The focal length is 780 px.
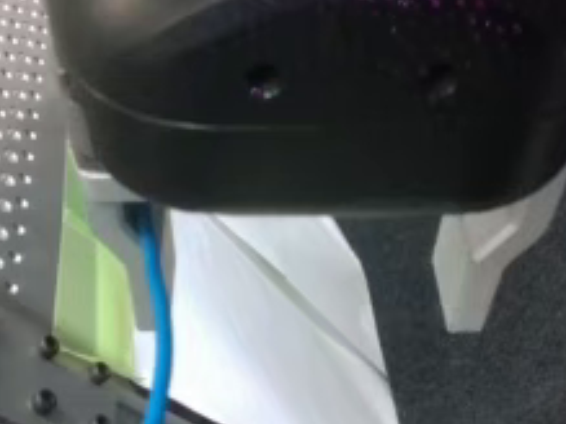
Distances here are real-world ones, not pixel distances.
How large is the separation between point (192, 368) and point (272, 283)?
0.185 meters

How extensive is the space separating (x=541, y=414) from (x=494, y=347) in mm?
90

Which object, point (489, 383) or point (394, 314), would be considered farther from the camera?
point (394, 314)

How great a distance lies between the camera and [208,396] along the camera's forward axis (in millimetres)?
427

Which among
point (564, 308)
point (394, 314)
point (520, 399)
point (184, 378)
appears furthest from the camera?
point (394, 314)

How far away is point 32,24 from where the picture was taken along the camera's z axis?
1.707 feet

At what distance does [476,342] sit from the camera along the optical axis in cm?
67.2

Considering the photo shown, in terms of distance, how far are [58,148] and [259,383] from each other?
188mm

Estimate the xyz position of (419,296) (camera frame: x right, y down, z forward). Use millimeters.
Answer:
(132, 81, 759)

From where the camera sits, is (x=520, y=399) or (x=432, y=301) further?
(x=432, y=301)

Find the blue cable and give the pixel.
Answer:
(156, 386)

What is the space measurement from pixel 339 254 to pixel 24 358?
0.514 meters

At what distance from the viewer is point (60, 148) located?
455 mm

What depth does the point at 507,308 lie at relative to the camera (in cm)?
68.0

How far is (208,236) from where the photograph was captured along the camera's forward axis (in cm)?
55.4

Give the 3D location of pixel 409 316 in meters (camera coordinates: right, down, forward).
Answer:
(0.121, 0.100, 0.748)

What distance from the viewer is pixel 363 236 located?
0.857m

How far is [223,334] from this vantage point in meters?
0.487
